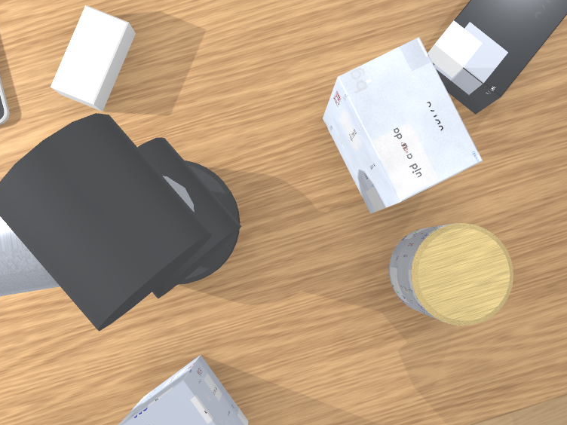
Estimate depth: the can at <452, 273>. I need it in cm.

About 51.4 cm.

Ranking the block at <93, 58> and the box at <397, 126> by distance from the camera, which comes out farther?

The block.

If I drew a straight line from the block at <93, 58> to the box at <397, 126>, how long would it be, in cm?

About 27.2 cm.

Find the distance between the point at <190, 19> and the camera. I need it in cm.

About 63.3 cm.

What depth does the camera see the point at <482, 246> at, in cm?

About 51.5 cm.

What is the depth value of the point at <485, 285>, in cm?

About 51.4 cm.

